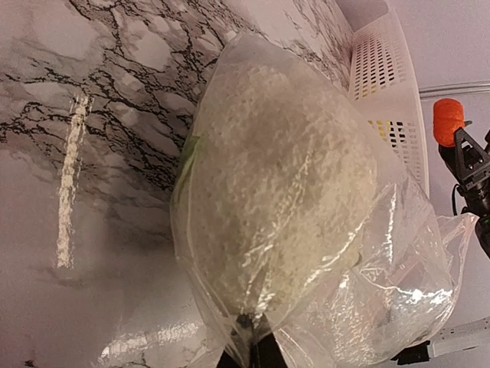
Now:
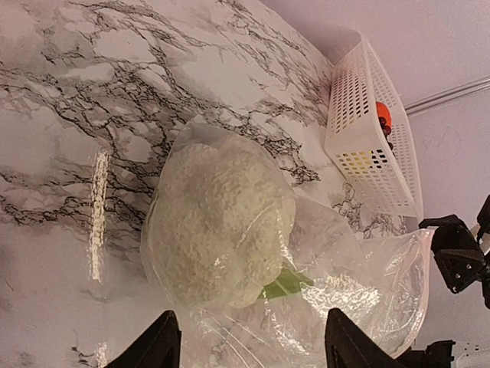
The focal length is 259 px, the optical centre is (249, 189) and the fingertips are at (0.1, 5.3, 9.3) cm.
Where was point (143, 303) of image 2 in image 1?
[139, 288]
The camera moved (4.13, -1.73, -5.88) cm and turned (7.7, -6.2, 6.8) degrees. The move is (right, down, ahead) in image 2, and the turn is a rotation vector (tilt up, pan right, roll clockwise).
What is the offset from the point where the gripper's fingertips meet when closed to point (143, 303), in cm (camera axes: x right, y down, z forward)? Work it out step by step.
In image 1: (139, 288)
Lens distortion: too large to triangulate
Depth: about 15.5 cm
Right of the camera: about -7.3 cm
Down from the camera: about 7.8 cm
From the fingertips = (right, down, depth) - fingertips = (-7.3, 7.8, 15.5) - (0.1, 5.3, 9.3) = (-7.4, 2.5, 6.2) cm
Between the fingers? no
